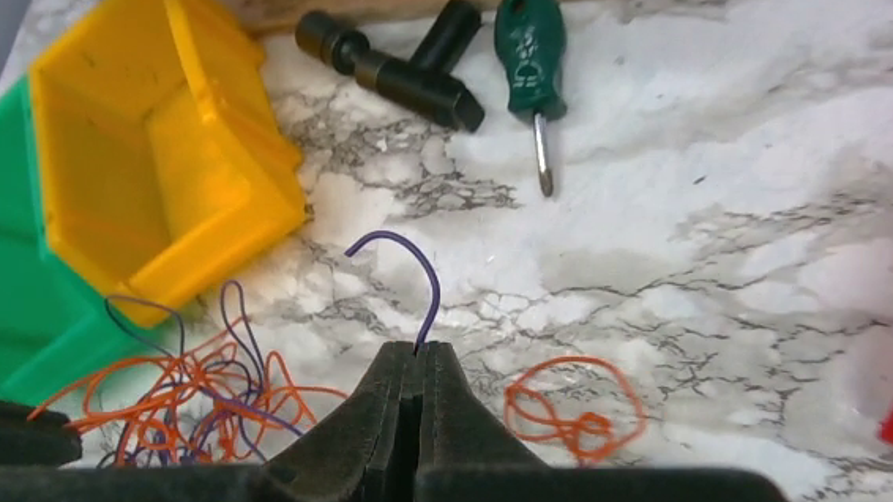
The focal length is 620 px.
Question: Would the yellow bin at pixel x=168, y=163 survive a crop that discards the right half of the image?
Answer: Yes.

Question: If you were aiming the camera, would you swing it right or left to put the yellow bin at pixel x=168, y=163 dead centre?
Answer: Left.

